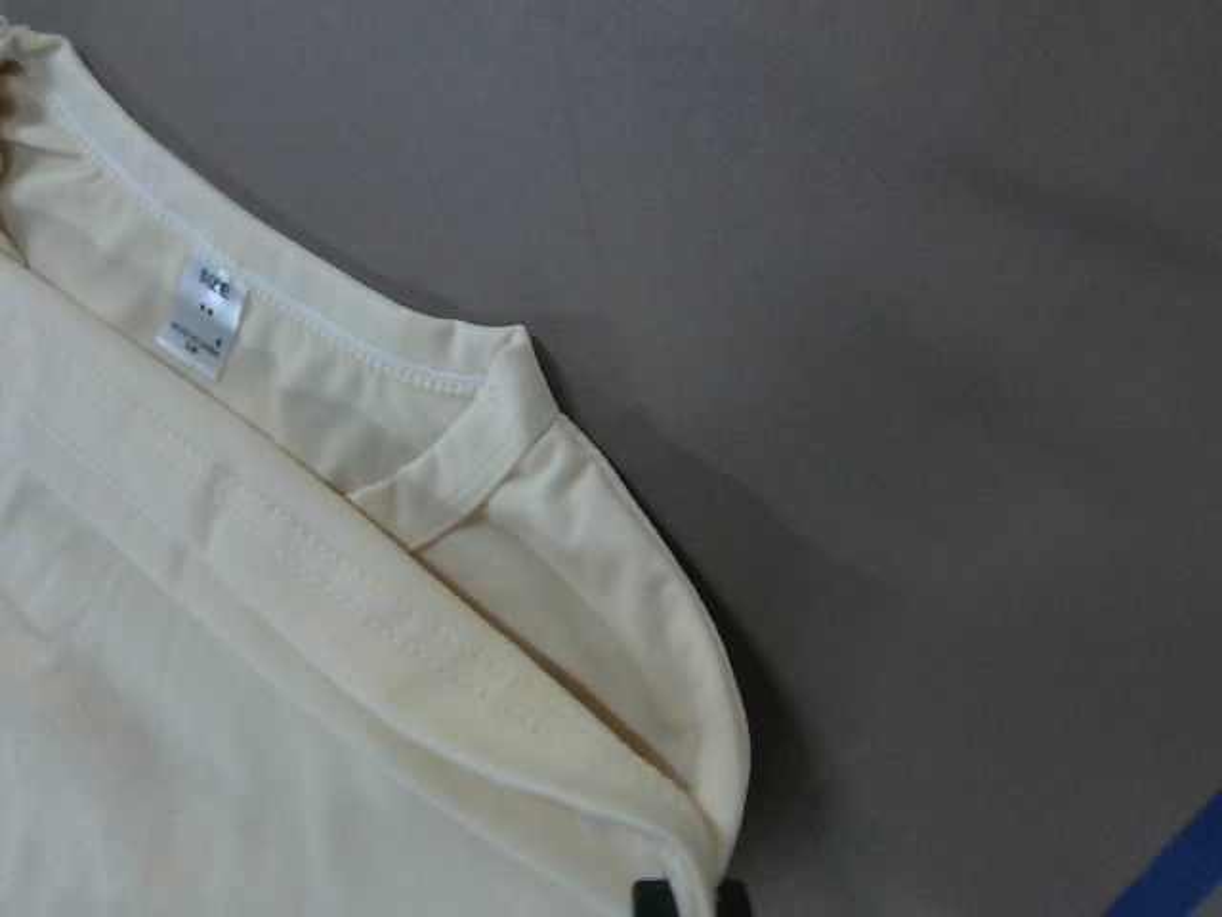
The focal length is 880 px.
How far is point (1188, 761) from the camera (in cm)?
16.4
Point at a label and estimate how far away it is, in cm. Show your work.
Location: (197, 333)
Opposite edges: (186, 361), (224, 270)
Span in pixels = √((224 − 186)² + (361 − 270)²) = 99 px
Physical span ≈ 2.8 cm
Depth = focal length × physical span ÷ span in pixels = 880 × 2.8 ÷ 99 = 24.9 cm
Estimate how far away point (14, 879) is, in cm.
25.4
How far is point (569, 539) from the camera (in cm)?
20.0
